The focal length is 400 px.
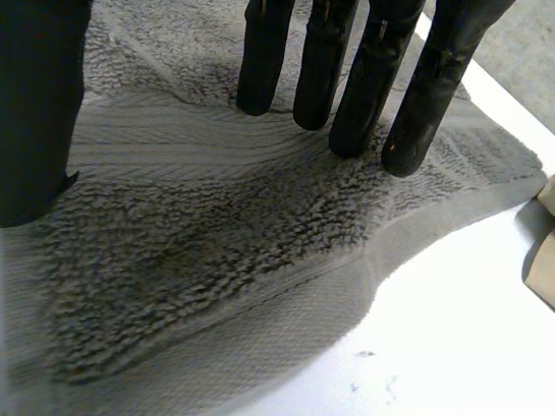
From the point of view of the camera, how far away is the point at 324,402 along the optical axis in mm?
110

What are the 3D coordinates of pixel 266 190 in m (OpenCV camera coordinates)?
(-0.004, -0.006, 0.137)

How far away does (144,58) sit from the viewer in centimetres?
14.5

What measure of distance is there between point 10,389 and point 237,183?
0.081 metres

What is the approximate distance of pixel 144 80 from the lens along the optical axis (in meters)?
0.139

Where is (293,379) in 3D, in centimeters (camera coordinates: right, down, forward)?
(0.4, 4.5, 10.8)

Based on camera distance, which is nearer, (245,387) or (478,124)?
(245,387)

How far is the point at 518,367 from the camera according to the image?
16.4 centimetres

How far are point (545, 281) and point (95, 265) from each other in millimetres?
212

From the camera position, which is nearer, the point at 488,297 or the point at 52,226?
the point at 52,226

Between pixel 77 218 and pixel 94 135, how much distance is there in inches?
1.18

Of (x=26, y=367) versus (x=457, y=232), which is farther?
(x=457, y=232)

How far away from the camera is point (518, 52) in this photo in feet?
1.807

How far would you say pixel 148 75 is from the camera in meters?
0.141

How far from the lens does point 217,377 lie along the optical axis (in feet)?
0.311

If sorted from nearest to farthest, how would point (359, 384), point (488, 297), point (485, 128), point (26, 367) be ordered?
point (26, 367) < point (359, 384) < point (488, 297) < point (485, 128)

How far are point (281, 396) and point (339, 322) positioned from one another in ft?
0.094

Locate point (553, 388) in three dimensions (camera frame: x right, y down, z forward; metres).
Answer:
(0.113, 0.074, 0.168)

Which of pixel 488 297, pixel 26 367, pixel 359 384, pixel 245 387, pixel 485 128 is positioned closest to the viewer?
pixel 26 367

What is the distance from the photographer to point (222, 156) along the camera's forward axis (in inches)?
5.43

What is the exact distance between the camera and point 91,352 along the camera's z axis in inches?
3.31

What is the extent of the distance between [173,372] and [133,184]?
2.06 inches
